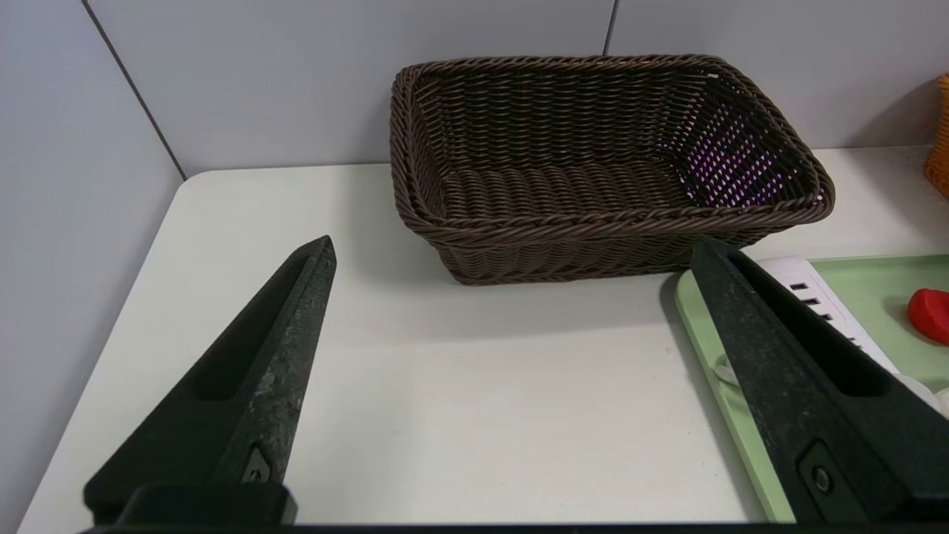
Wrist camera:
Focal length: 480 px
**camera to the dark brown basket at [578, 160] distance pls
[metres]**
around 0.470 metres

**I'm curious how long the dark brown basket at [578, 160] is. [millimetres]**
around 297 millimetres

